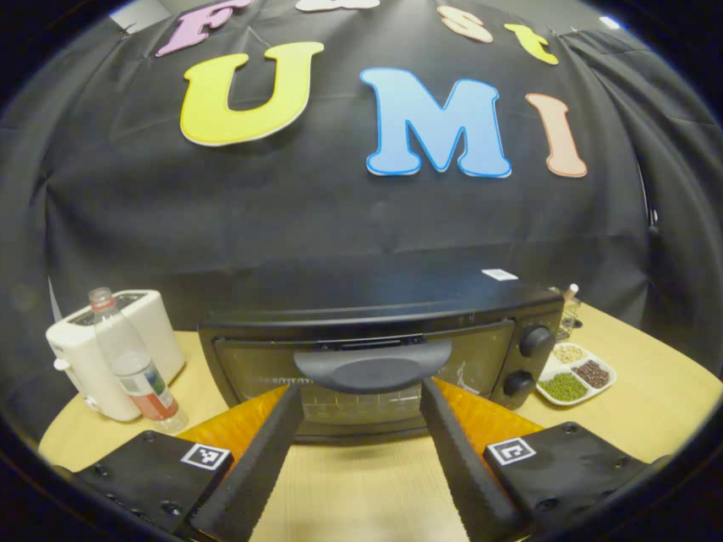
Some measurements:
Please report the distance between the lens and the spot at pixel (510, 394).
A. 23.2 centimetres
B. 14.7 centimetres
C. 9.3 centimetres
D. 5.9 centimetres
A
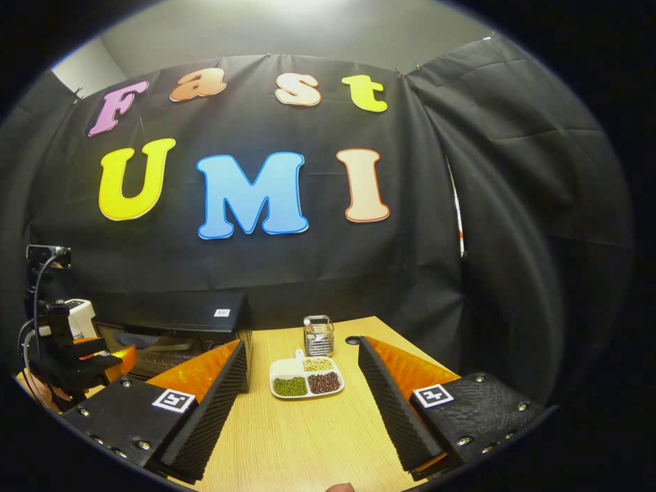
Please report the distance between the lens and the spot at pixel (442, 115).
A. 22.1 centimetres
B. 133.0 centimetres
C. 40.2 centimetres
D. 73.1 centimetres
D
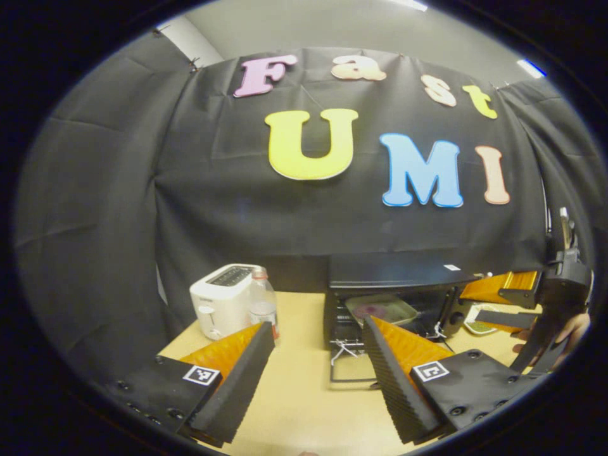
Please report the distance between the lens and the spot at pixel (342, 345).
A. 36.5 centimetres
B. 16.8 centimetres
A
